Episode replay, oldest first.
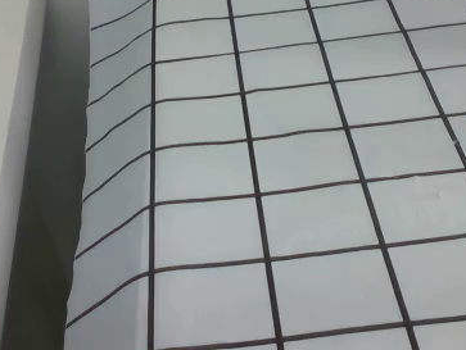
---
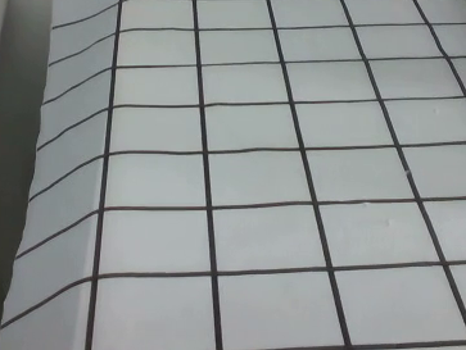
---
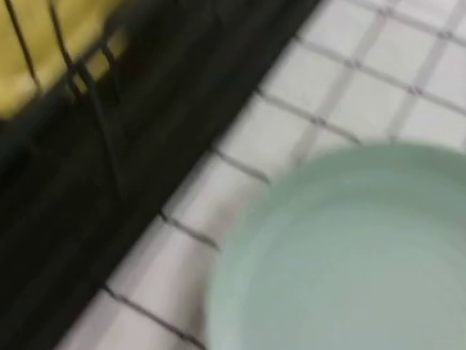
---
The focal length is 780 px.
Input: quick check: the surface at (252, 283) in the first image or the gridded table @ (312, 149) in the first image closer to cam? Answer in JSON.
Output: {"value": "surface at (252, 283) in the first image"}
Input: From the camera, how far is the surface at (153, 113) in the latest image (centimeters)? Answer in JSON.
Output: {"value_cm": 43.5}
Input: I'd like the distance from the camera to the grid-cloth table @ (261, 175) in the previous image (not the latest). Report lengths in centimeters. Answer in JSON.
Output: {"value_cm": 33.7}
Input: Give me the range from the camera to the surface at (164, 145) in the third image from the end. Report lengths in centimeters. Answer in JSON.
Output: {"value_cm": 34.7}
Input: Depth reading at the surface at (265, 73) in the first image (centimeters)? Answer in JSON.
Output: {"value_cm": 38.0}
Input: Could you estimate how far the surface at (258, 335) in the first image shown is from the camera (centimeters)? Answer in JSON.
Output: {"value_cm": 27.4}
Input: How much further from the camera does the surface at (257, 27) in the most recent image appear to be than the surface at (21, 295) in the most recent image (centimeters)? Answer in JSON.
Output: {"value_cm": 9.8}
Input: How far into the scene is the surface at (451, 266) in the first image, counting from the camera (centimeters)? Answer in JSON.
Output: {"value_cm": 29.1}
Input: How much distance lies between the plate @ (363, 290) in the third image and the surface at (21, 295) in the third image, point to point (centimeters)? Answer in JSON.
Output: {"value_cm": 16.4}
